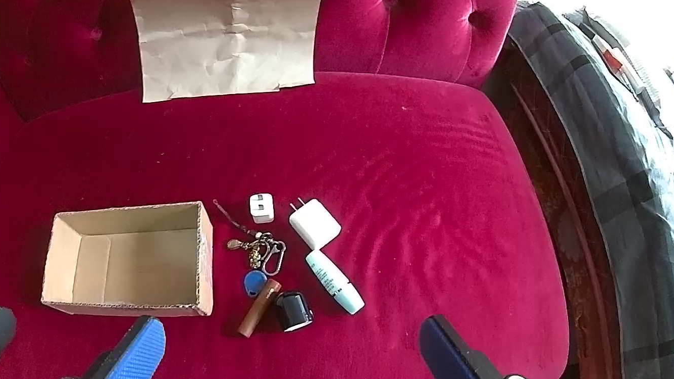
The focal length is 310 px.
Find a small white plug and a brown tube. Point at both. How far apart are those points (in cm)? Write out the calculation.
Small white plug: pixel (262, 204), depth: about 36.6 cm
Brown tube: pixel (267, 295), depth: about 34.5 cm
Gap in the image plane: about 10.5 cm
Depth gap = 36.6 - 34.5 = 2.1 cm
Straight-line distance = sqrt(gap in the image plane^2 + depth gap^2) = sqrt(10.5^2 + 2.1^2) = 10.7 cm
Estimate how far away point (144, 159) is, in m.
0.423
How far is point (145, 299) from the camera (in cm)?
34.2
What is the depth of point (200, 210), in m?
0.322
